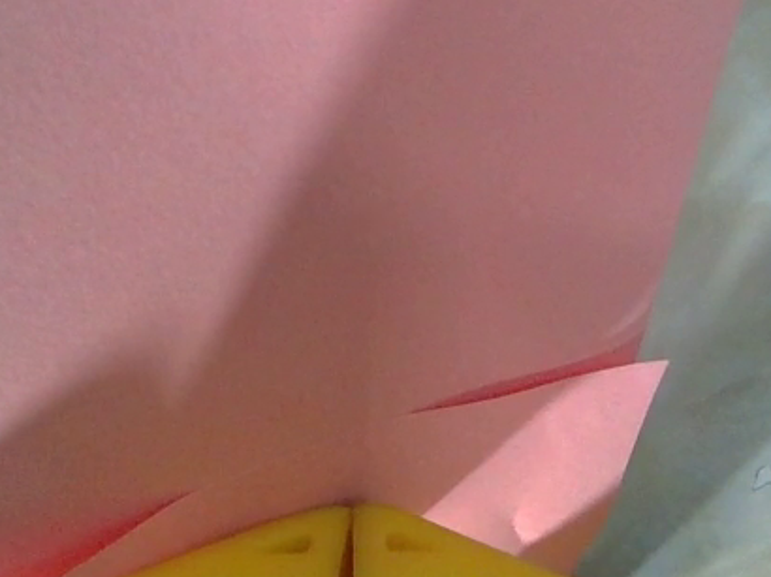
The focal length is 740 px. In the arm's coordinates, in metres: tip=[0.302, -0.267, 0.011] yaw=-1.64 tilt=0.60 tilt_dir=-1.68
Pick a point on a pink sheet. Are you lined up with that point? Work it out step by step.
Pink sheet: pixel (198, 145)
Where the gripper would land if it went straight down: (345, 539)
Error right in the image ≈ -0.016 m
Error up in the image ≈ 0.054 m
Image right, in the arm's axes = (cos(yaw), sin(yaw)) = (cos(-1.64), sin(-1.64)) = (-0.069, -0.998)
Image up, in the arm's axes = (-sin(yaw), cos(yaw)) = (0.998, -0.069)
Move = error right * image right + error up * image up = -0.016 * (-0.069, -0.998) + 0.054 * (0.998, -0.069) = (0.055, 0.012) m
Goal = tip + move = (0.302, -0.267) + (0.055, 0.012) = (0.357, -0.255) m
Distance to move = sqrt(0.055^2 + 0.012^2) = 0.056 m
Lined up (within 0.02 m)? 0.056 >= 0.02, so no
